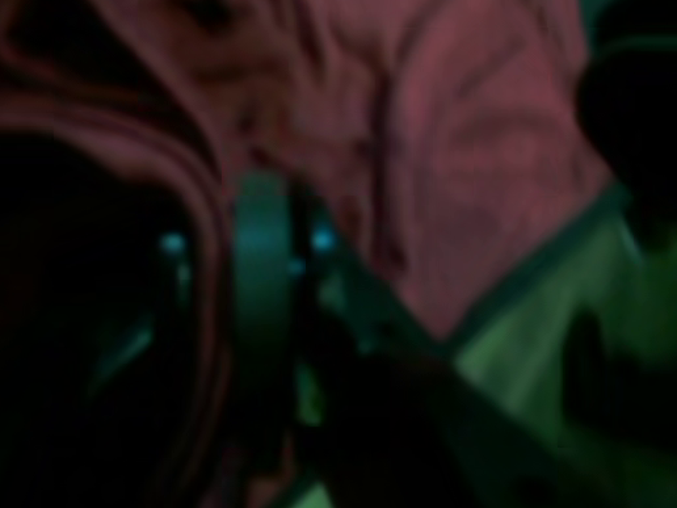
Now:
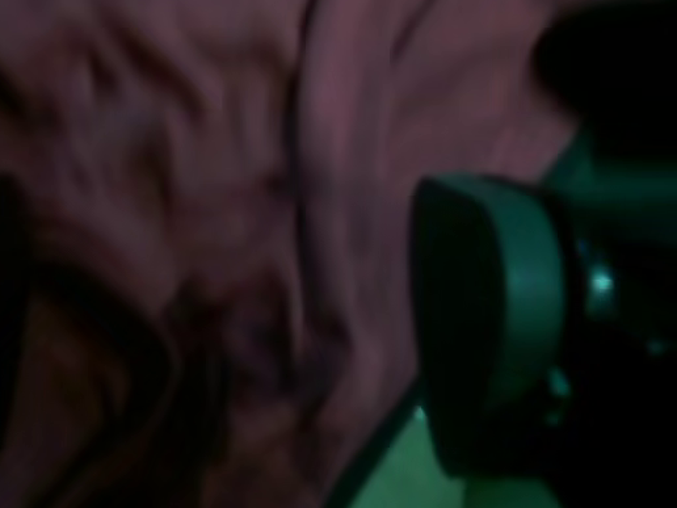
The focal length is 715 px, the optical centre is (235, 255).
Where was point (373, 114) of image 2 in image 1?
[438, 128]
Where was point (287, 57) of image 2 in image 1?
[386, 64]
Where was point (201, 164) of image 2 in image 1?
[317, 113]
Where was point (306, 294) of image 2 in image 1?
[371, 236]
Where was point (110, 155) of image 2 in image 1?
[263, 79]
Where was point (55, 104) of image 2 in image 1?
[240, 28]
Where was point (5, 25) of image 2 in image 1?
out of view
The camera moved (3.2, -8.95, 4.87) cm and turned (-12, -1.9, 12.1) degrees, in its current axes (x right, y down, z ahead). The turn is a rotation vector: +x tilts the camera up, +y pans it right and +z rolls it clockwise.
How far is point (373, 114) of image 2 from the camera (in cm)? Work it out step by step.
In image 1: (438, 128)
Lens distortion: small
Corrected for the turn = (438, 128) rotated by (12, 1.9, -12.1) degrees = (428, -83)
Shift in y = -83 − 114 = -197 px
Pixels from centre = -83 − 255 = -338 px
Depth = (focal length × move down − pixels from centre × move ahead) / shift = (715 × (-8.95) − (-338) × 4.87) / (-197) = (-6399.25 − (-1646.06)) / (-197) = -4753.19 / (-197) = 24.1 cm
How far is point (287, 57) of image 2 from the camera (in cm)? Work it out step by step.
In image 1: (386, 64)
Lens distortion: small
Corrected for the turn = (386, 64) rotated by (12, 1.9, -12.1) degrees = (361, -144)
Shift in y = -144 − 57 = -201 px
Pixels from centre = -144 − 255 = -399 px
Depth = (focal length × move down − pixels from centre × move ahead) / shift = (715 × (-8.95) − (-399) × 4.87) / (-201) = (-6399.25 − (-1943.13)) / (-201) = -4456.12 / (-201) = 22.2 cm
